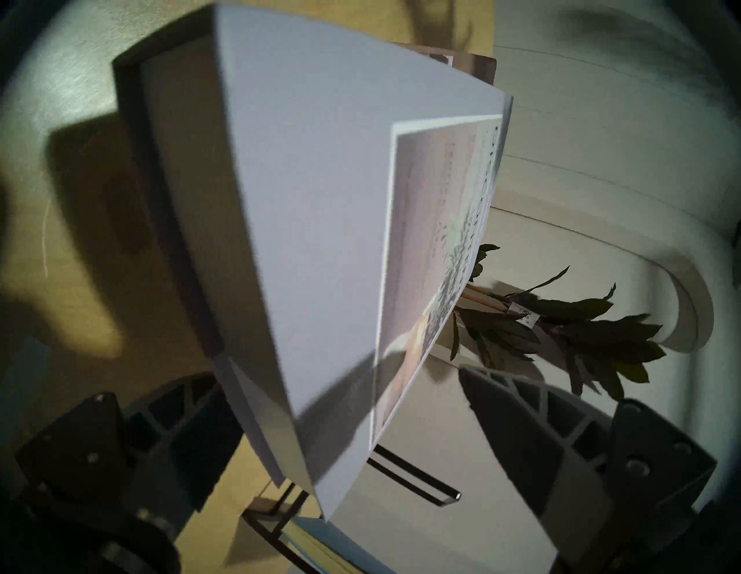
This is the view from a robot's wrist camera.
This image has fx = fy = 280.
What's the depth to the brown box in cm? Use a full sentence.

Looking through the camera, the brown box is about 19.2 cm away.

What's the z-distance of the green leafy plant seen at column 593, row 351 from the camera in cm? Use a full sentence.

The estimated depth of the green leafy plant seen at column 593, row 351 from the camera is 100.1 cm.

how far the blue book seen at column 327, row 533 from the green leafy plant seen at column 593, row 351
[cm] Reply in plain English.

Straight-line distance, the blue book seen at column 327, row 533 to the green leafy plant seen at column 593, row 351: 122.1 cm.

